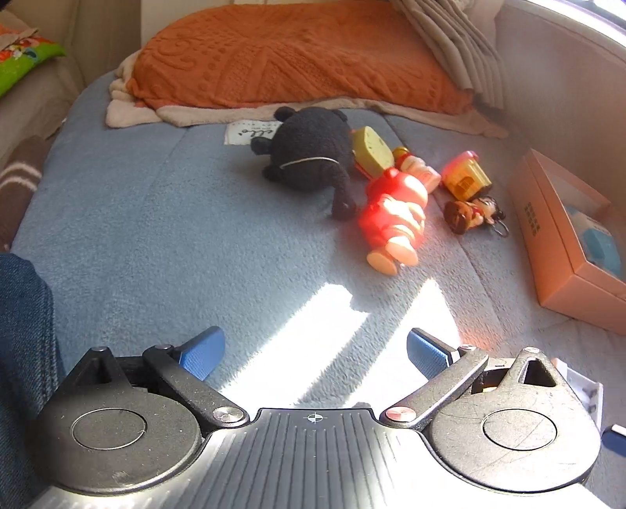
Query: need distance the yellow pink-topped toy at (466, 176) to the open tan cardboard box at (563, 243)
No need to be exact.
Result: 12 cm
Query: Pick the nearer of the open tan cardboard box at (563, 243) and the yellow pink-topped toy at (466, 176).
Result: The open tan cardboard box
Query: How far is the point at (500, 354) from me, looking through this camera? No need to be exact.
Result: 17 cm
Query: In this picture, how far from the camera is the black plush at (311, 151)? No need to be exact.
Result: 22 cm
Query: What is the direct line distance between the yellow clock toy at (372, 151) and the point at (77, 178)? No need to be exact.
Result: 31 cm
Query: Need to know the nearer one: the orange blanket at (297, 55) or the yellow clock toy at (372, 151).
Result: The yellow clock toy
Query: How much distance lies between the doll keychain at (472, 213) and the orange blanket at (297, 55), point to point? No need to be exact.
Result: 33 cm
